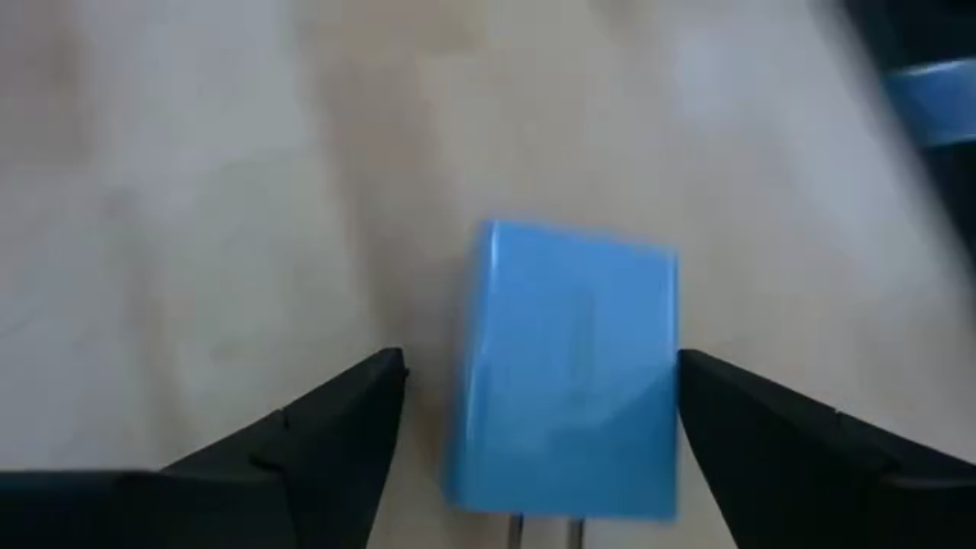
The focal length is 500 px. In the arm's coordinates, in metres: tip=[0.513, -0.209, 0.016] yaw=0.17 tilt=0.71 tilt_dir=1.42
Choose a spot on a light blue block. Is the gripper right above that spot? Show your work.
Light blue block: at (565, 436)
Spot straight below the gripper: (537, 366)
Gap right in the picture ≈ -0.002 m
Gap up in the picture ≈ -0.015 m
Picture right, in the arm's axes = (cos(yaw), sin(yaw)) = (cos(0.17), sin(0.17)) = (0.986, 0.169)
Picture up, in the arm's axes = (-sin(yaw), cos(yaw)) = (-0.169, 0.986)
Move = gap right * picture right + gap up * picture up = -0.002 * (0.986, 0.169) + (-0.015) * (-0.169, 0.986) = (0.001, -0.015) m
Target = tip + move = (0.513, -0.209) + (0.001, -0.015) = (0.514, -0.224) m
Distance to move = sqrt(0.001^2 + (-0.015)^2) = 0.015 m
Lined up (within 0.02 m)? 0.015 < 0.02, so yes
